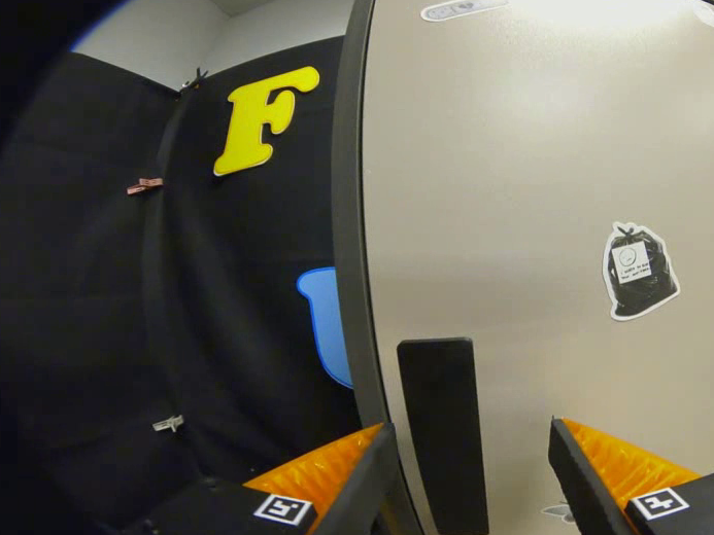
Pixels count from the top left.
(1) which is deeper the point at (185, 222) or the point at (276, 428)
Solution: the point at (185, 222)
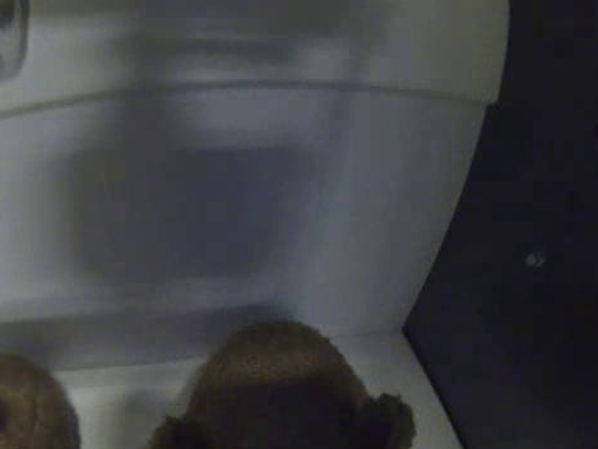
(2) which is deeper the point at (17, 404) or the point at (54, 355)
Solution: the point at (54, 355)
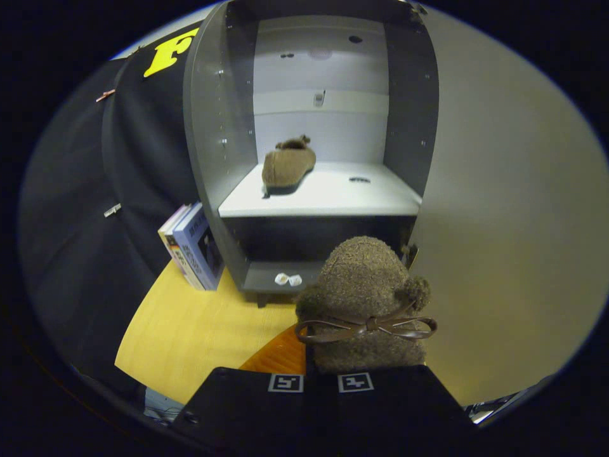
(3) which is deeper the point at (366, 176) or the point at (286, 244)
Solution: the point at (286, 244)
